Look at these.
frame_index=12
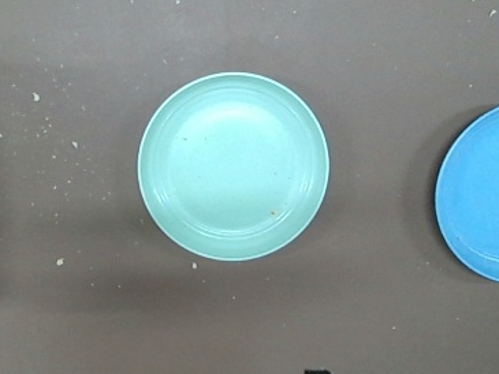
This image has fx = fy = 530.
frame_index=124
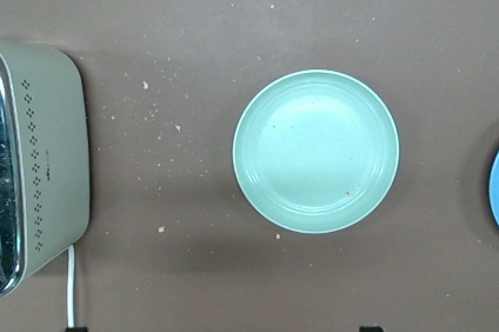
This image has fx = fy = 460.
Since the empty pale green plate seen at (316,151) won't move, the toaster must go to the right in the image to meet it.
